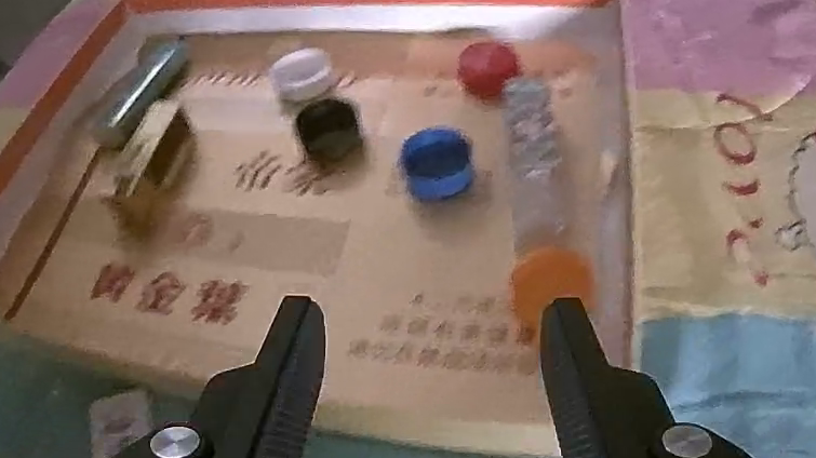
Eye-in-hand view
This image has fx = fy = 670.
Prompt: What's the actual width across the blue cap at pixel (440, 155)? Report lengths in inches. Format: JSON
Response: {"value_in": 1.1}

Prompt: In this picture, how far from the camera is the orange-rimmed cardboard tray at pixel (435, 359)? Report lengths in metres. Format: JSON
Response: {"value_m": 0.228}

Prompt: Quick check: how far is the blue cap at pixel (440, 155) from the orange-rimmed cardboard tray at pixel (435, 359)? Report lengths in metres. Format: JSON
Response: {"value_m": 0.086}

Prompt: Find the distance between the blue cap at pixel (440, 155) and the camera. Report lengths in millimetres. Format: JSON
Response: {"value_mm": 276}

